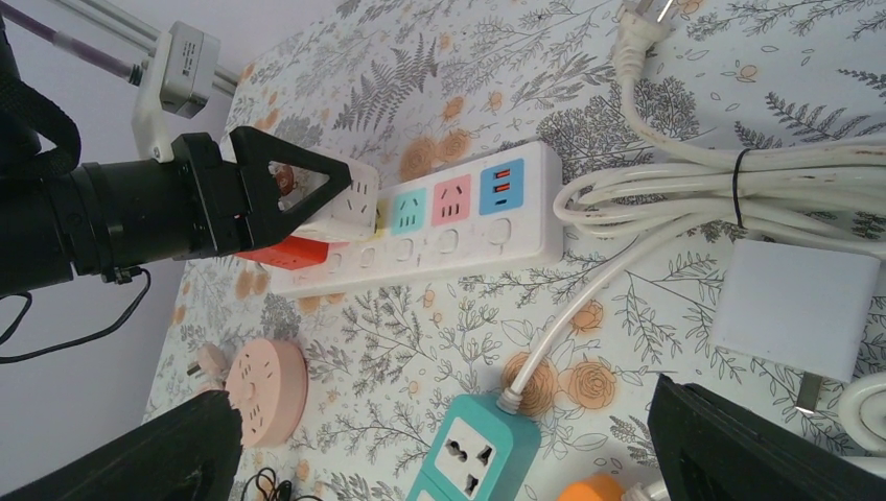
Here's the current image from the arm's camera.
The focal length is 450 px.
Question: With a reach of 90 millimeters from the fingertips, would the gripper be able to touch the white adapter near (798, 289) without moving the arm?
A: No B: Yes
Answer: A

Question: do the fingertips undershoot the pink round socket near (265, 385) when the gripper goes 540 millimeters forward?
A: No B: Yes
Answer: A

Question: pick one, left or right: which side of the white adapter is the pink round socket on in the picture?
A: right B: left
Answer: B

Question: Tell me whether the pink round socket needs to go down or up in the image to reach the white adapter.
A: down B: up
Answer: B

